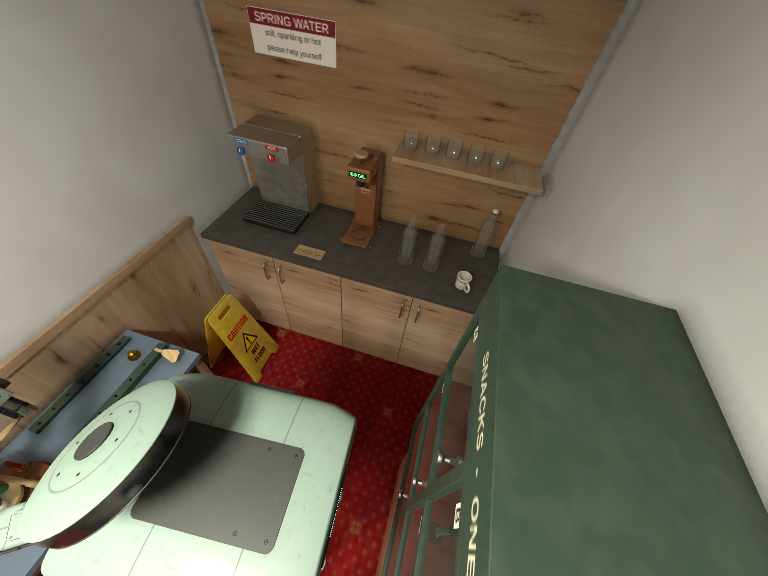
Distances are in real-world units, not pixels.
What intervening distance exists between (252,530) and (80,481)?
0.269 metres

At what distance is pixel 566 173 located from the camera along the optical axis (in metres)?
1.186

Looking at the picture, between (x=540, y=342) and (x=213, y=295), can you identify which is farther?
(x=213, y=295)

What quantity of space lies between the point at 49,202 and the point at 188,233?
1.969 feet

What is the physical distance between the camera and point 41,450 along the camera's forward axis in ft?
3.496

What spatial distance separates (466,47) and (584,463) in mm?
1403

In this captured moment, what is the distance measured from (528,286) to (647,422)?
0.237 meters

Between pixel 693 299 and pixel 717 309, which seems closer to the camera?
pixel 717 309

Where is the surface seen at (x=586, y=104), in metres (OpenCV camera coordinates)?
(0.794, -0.720, 1.181)

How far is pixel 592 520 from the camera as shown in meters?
0.310

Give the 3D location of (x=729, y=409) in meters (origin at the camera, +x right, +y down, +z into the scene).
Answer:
(0.453, 0.159, 0.394)

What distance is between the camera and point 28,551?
90.2 centimetres

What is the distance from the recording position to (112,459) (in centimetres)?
43.2

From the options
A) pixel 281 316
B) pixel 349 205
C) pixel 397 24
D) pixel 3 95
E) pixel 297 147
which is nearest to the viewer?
pixel 3 95

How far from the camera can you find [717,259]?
468mm

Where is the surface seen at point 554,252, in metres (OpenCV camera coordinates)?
(0.617, -0.128, 1.088)

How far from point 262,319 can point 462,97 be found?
186.7 cm

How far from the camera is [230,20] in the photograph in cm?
132.5

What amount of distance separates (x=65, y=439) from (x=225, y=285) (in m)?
1.113

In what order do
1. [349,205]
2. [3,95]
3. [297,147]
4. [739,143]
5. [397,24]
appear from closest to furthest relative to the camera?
[739,143] → [3,95] → [397,24] → [297,147] → [349,205]

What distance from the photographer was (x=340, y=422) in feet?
2.183

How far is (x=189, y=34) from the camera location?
52.09 inches

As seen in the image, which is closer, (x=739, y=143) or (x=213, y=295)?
(x=739, y=143)
